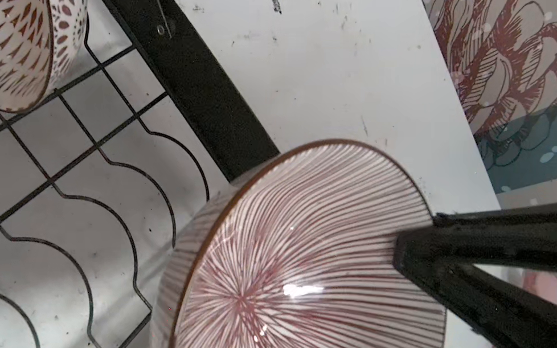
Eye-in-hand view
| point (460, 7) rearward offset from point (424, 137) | 15 centimetres |
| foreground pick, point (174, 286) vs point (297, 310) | point (174, 286) |
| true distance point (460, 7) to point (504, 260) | 61 centimetres |
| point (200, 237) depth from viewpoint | 9 centimetres |
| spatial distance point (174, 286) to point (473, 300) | 11 centimetres |
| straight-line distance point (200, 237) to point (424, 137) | 47 centimetres |
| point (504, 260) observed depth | 14 centimetres |
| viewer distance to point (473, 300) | 15 centimetres |
